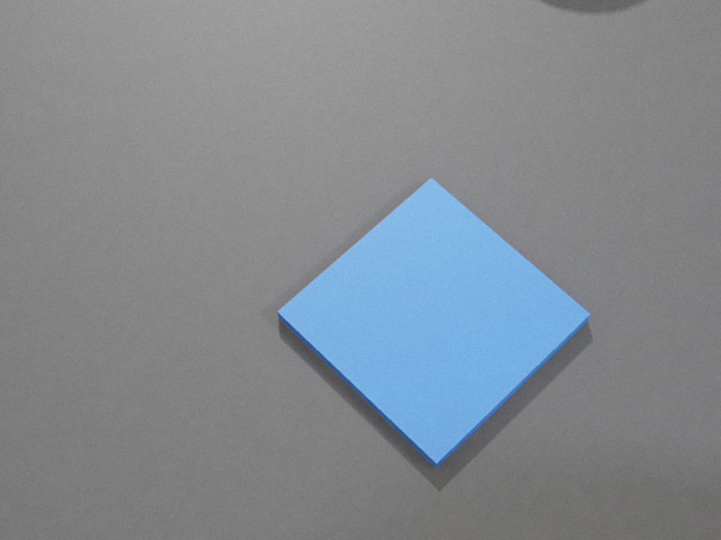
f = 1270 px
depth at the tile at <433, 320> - 308 millimetres
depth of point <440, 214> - 321 millimetres
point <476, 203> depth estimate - 327 millimetres
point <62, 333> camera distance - 311 millimetres
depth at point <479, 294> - 312 millimetres
